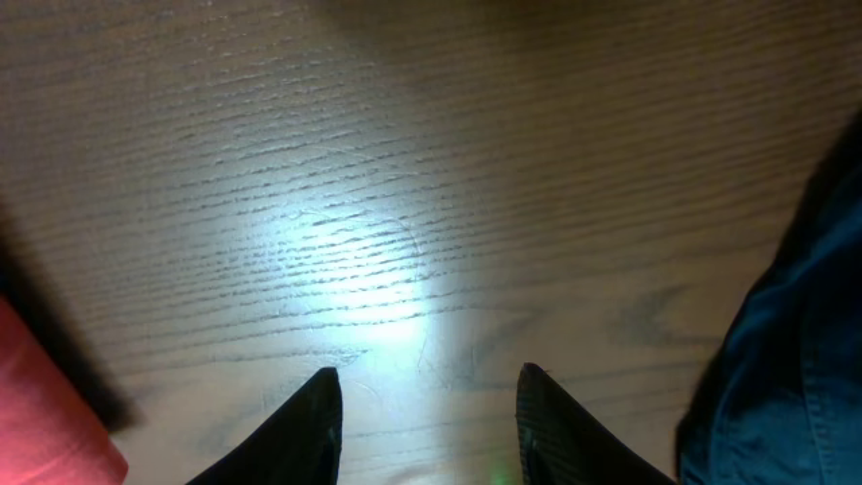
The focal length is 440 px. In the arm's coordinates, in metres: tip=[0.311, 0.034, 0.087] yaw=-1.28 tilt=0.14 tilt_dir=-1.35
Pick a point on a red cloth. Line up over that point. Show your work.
Red cloth: at (58, 450)
Spot straight below the gripper: (396, 223)
Offset right in the picture ≈ -0.156 m
Offset up in the picture ≈ -0.096 m
Picture right, in the arm's axes = (cos(yaw), sin(yaw)) = (cos(-1.28), sin(-1.28)) = (0.287, -0.958)
Picture up, in the arm's axes = (-sin(yaw), cos(yaw)) = (0.958, 0.287)
Move = offset right · picture right + offset up · picture up = -0.156 · (0.287, -0.958) + (-0.096) · (0.958, 0.287) = (-0.137, 0.122) m
Goal = tip + move = (0.311, 0.034) + (-0.137, 0.122) = (0.174, 0.156) m
Distance to move = √((-0.137)² + 0.122²) = 0.183 m
Already lined up (within 0.02 m)? 0.183 ≥ 0.02, so no
